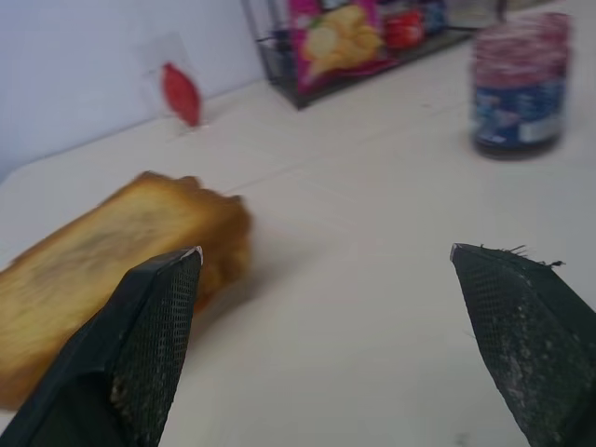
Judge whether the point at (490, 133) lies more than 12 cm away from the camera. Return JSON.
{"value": true}
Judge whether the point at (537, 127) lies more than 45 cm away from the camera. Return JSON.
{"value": false}
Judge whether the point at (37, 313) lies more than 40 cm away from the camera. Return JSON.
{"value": false}
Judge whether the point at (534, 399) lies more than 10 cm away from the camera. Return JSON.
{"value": false}
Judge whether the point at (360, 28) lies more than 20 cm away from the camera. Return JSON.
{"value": true}
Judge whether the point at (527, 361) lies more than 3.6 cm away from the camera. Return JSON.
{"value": true}
